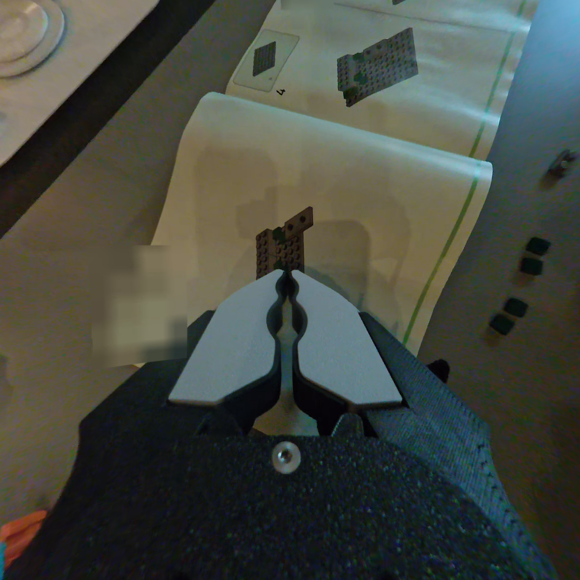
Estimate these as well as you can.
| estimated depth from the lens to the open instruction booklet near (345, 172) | 13.4 centimeters |
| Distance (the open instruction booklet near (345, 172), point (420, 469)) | 13.2 centimeters |
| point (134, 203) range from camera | 17.1 centimeters |
